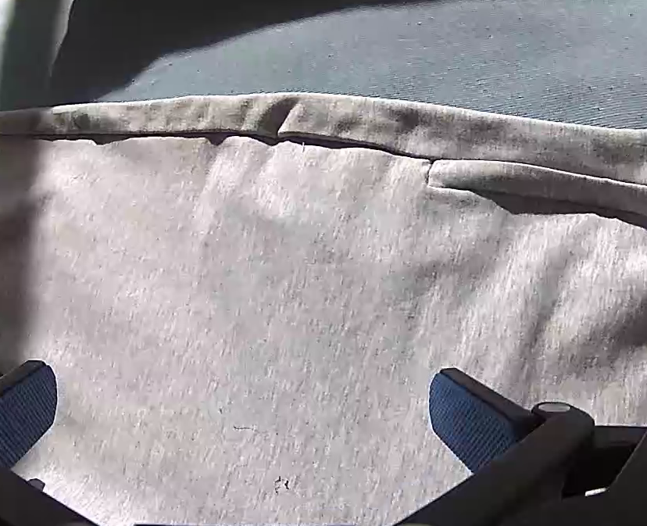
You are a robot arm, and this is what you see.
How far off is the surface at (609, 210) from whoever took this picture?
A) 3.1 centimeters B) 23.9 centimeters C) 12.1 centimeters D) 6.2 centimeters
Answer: B) 23.9 centimeters
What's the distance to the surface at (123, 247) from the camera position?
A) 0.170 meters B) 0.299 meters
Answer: B) 0.299 meters
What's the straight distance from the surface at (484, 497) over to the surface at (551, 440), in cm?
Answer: 2.1 centimeters
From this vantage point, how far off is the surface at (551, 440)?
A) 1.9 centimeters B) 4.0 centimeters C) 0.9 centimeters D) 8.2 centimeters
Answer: D) 8.2 centimeters
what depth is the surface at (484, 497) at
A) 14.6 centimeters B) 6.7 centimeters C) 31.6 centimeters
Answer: B) 6.7 centimeters
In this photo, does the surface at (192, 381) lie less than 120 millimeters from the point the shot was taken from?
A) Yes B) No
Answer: B) No
